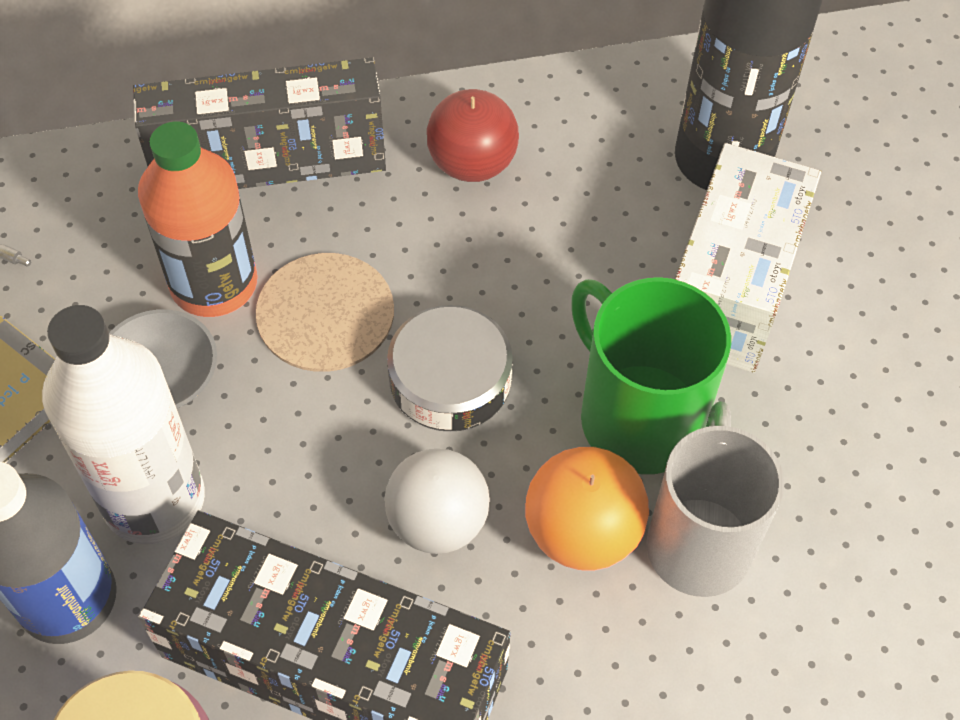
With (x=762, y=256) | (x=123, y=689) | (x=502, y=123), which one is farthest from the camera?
(x=502, y=123)

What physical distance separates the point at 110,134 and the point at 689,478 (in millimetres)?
526

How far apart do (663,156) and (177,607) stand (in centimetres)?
51.2

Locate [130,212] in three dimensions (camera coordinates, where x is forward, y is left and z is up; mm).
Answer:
(1035, 262, 111)

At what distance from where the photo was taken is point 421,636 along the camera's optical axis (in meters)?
0.79

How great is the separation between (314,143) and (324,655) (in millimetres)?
401

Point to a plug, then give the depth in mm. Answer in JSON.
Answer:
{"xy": [13, 255], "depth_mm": 1002}

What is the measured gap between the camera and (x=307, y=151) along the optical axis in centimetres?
102.2

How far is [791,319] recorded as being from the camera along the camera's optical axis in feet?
3.25

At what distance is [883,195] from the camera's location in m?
1.05

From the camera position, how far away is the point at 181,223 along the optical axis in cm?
89.3

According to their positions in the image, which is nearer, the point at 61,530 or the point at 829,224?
the point at 61,530

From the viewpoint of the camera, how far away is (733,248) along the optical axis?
0.93 metres

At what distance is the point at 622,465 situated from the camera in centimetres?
86.1

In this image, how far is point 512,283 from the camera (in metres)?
1.01

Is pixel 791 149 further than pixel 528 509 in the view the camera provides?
Yes

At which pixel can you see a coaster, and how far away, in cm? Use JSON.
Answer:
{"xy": [325, 312], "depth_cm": 98.7}

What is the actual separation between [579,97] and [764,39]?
0.22 meters

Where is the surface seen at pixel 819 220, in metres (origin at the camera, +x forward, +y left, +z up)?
(1.037, -0.255, 0.105)
